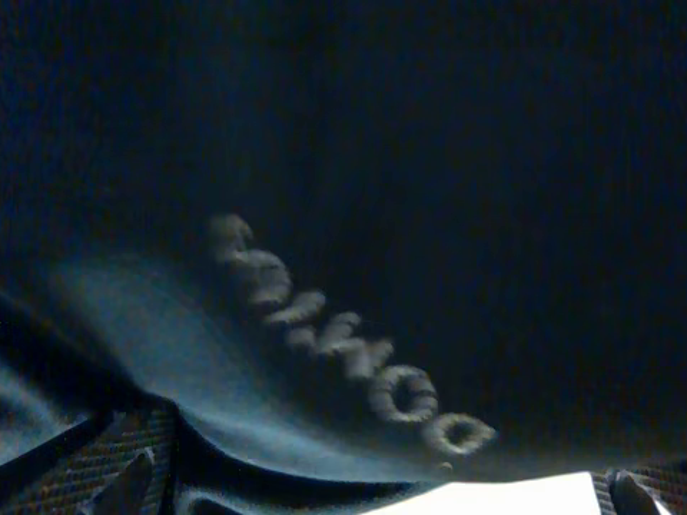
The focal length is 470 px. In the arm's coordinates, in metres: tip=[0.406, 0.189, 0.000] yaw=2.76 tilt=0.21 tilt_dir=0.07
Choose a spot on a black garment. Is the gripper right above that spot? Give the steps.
Black garment: pixel (538, 176)
Going straight down, the gripper lands at: (379, 425)
Gap right in the image ≈ 0.022 m
Gap up in the image ≈ 0.054 m
Image right, in the arm's axes = (cos(yaw), sin(yaw)) = (cos(2.76), sin(2.76)) = (-0.928, 0.372)
Image up, in the arm's axes = (-sin(yaw), cos(yaw)) = (-0.372, -0.928)
Move = gap right * image right + gap up * image up = 0.022 * (-0.928, 0.372) + 0.054 * (-0.372, -0.928) = (-0.041, -0.042) m
New position = tip + move = (0.406, 0.189) + (-0.041, -0.042) = (0.365, 0.147) m
Distance to move = sqrt((-0.041)^2 + (-0.042)^2) = 0.059 m
Lined up (within 0.02 m)? 0.059 >= 0.02, so no
